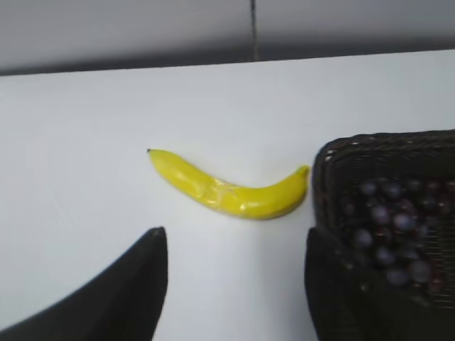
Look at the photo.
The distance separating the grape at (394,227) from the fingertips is 30.3 cm.
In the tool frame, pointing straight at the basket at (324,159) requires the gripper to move down.
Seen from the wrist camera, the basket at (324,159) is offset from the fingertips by 8.6 cm right.
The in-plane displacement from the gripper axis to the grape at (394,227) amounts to 16.9 cm right and 12.2 cm down.
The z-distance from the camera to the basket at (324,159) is 32.9 cm.
